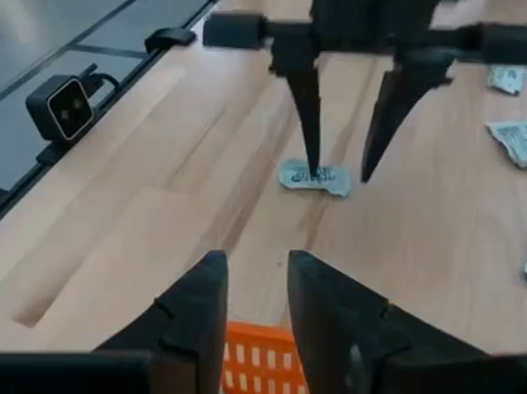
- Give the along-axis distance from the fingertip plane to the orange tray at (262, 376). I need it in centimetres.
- About 5.7 centimetres.
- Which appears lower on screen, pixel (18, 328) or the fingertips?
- In the camera image, pixel (18, 328) appears lower than the fingertips.
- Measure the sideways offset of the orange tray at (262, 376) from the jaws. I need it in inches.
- Around 0.4 inches to the right.
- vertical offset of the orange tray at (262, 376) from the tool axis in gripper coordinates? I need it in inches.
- The gripper should go 3.6 inches down.
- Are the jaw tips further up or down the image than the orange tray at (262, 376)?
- The jaw tips are further up in the image.
